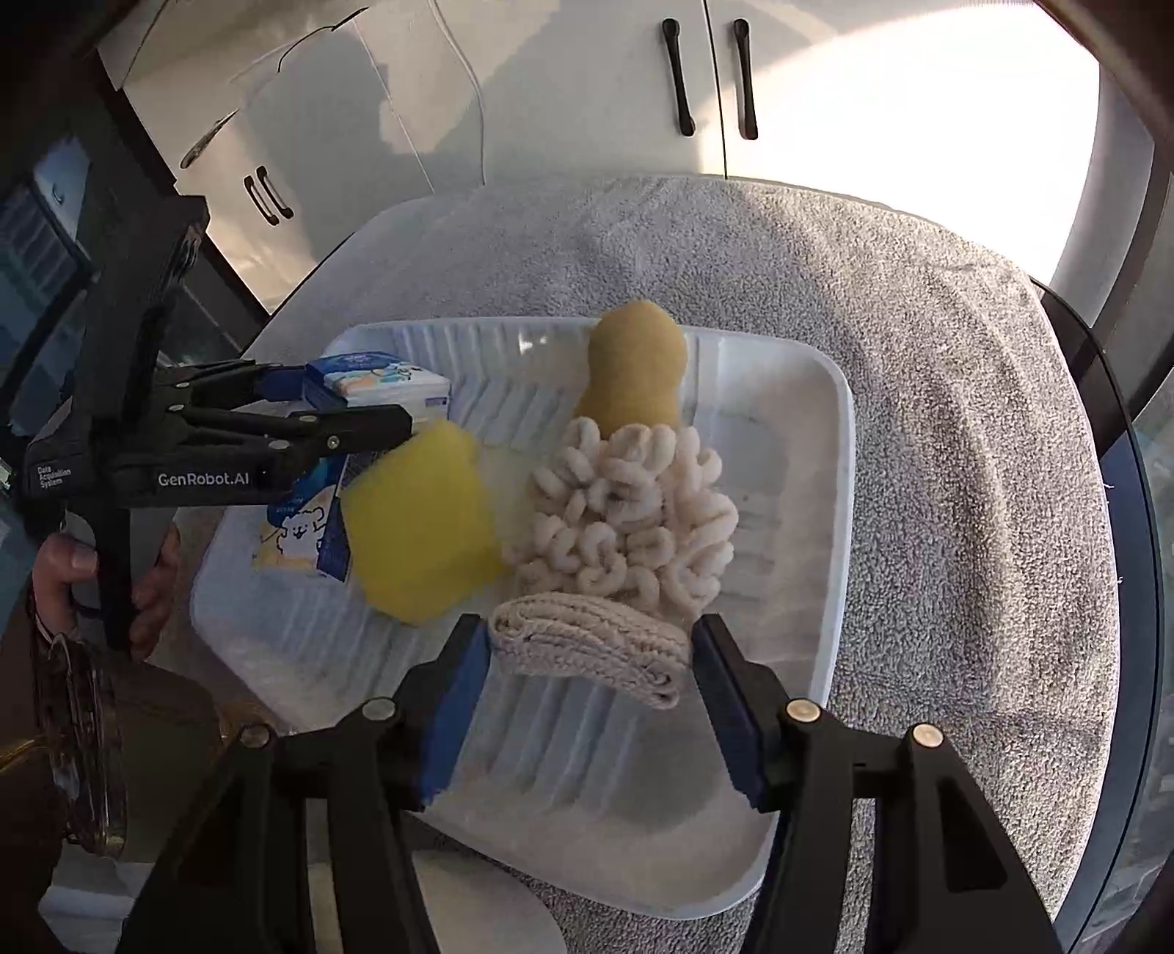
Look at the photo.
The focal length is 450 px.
Q1. How much jaw opening does the folded beige cloth at <595, 645> require? Give it in cm.
A1. roughly 2.2 cm

Q2. Let me know the depth of the cream noodle-pile mitt at <630, 513>. Give it in cm.
A2. roughly 13.1 cm

Q3. Check whether the width of the tan gourd-shaped sponge at <633, 367> is under 2 cm. Yes or no?
A3. no

Q4. Please estimate the real-world length of the folded beige cloth at <595, 645>, taking its longest visible dimension. Give it in cm.
A4. roughly 5.4 cm

Q5. Work out how far the yellow sponge at <417, 522> is from the cream noodle-pile mitt at <630, 513>. Give it in cm.
A5. roughly 7.8 cm

